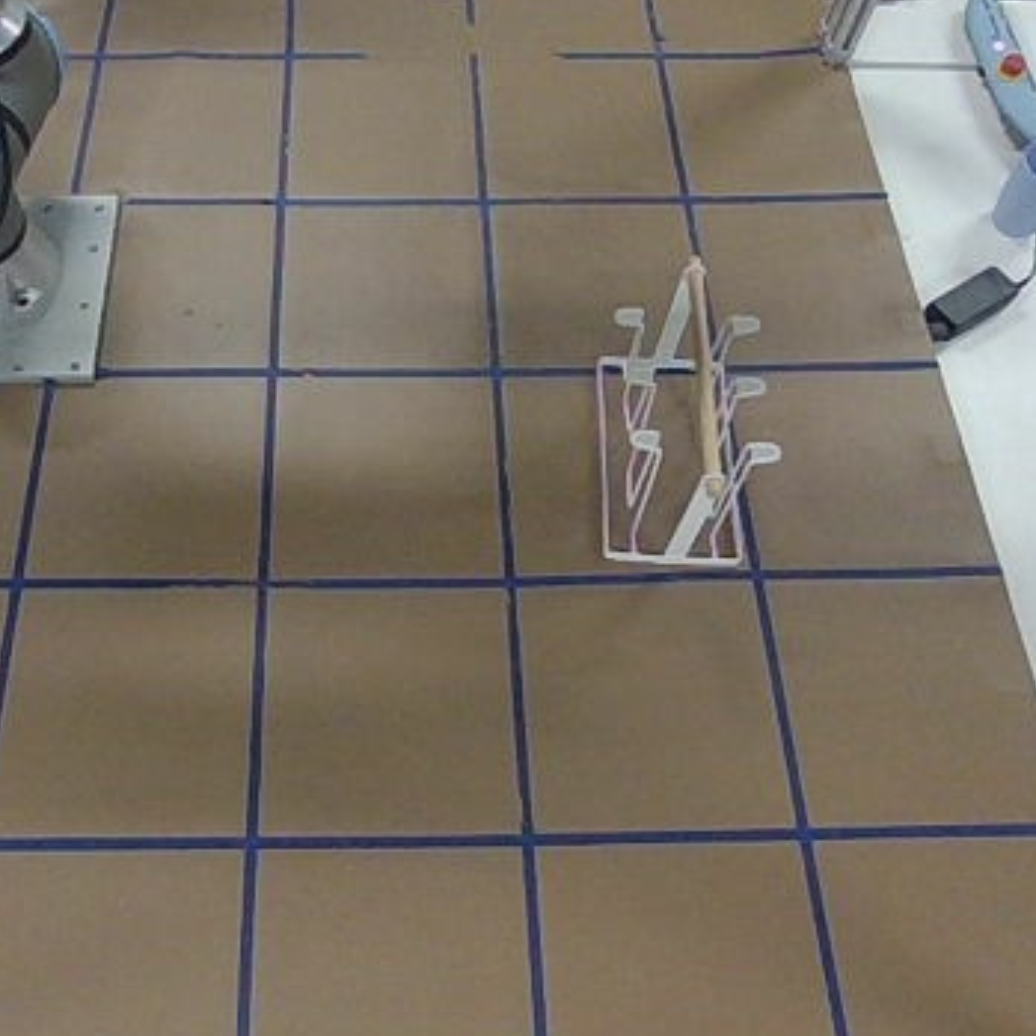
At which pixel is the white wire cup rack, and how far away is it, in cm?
(672, 467), 111.7 cm
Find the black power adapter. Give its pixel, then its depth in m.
(972, 301), 1.288 m
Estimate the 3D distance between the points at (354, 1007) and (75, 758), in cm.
32.0
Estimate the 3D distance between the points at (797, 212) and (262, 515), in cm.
71.8
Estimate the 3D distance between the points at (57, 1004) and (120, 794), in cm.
16.7
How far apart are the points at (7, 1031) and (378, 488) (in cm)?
56.7
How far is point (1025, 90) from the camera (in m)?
1.443
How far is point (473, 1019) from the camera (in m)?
0.875
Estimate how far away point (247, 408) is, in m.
1.158
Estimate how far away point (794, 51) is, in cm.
140.7
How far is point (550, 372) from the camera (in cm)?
117.6
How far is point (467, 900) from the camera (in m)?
0.921
